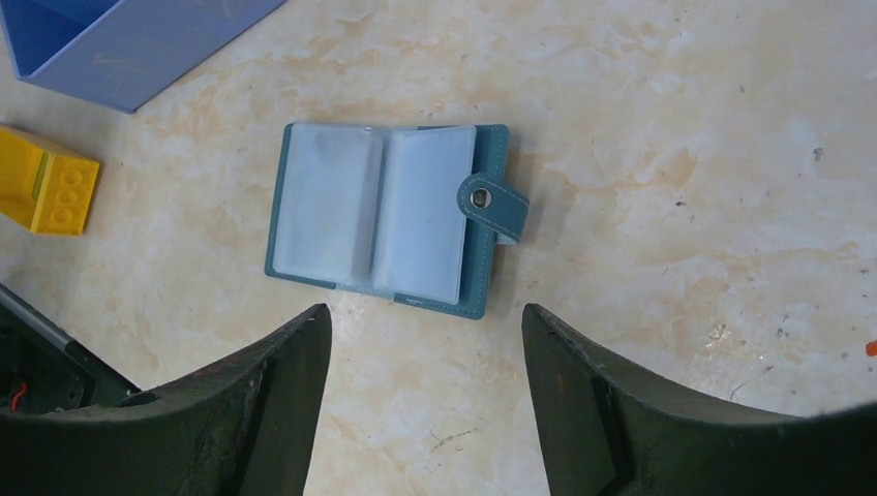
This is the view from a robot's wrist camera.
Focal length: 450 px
Question: Where does the card holder at (397, 209) sit, left or right, with respect to the gripper?
Answer: Left.

Question: lateral offset of the yellow studded block at (47, 175) from the gripper fingers?
Answer: Left: 294 mm.

Question: Along the approach direction, how far is the yellow studded block at (47, 175) past the fingertips?
Answer: 181 mm.

Question: Along the approach direction, how far is the card holder at (397, 209) past the fingertips?
Answer: 105 mm.

